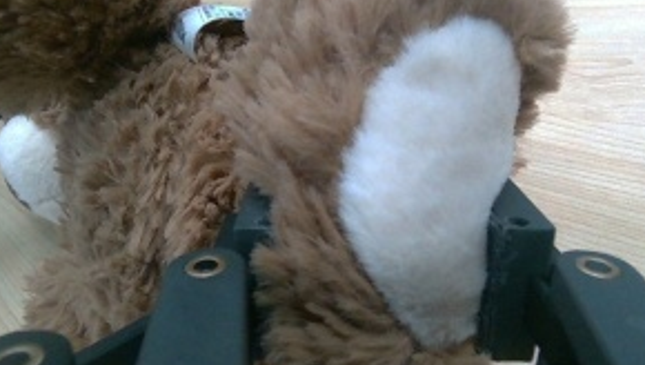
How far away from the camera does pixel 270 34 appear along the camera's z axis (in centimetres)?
9.3

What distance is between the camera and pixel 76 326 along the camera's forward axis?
137mm

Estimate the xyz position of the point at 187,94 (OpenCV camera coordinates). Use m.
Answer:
(-0.040, -0.026, 0.144)

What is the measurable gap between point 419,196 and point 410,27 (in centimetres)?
2.8

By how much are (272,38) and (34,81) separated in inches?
4.36

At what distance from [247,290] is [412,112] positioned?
39 millimetres

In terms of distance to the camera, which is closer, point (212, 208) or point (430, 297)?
point (430, 297)

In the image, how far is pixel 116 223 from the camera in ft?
0.447

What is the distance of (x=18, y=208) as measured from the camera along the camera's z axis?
0.354m

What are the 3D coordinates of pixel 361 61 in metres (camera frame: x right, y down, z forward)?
(0.007, -0.021, 0.082)

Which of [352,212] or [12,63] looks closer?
[352,212]

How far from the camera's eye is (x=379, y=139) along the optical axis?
0.263 ft

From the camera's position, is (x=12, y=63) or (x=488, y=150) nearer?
(x=488, y=150)

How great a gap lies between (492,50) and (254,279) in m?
0.055

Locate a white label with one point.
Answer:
(203,21)

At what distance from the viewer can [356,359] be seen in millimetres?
82

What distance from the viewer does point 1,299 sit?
27.6cm

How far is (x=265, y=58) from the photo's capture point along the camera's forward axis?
3.67 inches
